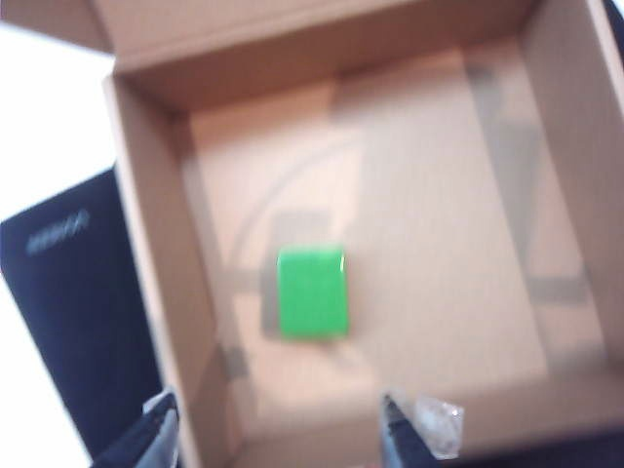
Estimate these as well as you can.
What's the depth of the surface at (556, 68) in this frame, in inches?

Roughly 7.9 inches from the viewpoint.

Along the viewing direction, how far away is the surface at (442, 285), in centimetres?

About 22.3 centimetres.

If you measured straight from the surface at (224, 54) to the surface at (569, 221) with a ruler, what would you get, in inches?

I get 7.2 inches.

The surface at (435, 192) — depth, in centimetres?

The camera is 22.6 centimetres from the surface at (435, 192).

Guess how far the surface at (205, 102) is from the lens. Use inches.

About 9.1 inches.

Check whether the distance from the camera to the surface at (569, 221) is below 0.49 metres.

Yep

